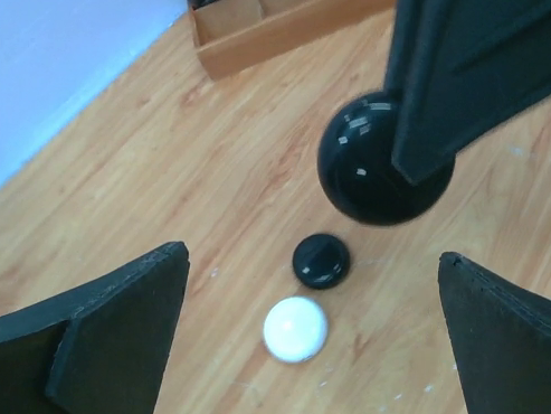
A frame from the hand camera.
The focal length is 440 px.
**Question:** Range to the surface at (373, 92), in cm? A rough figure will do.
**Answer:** about 15 cm

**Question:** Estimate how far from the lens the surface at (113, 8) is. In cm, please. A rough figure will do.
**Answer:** about 63 cm

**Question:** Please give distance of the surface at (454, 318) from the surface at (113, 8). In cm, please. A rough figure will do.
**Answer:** about 65 cm

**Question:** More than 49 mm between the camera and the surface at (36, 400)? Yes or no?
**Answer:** yes

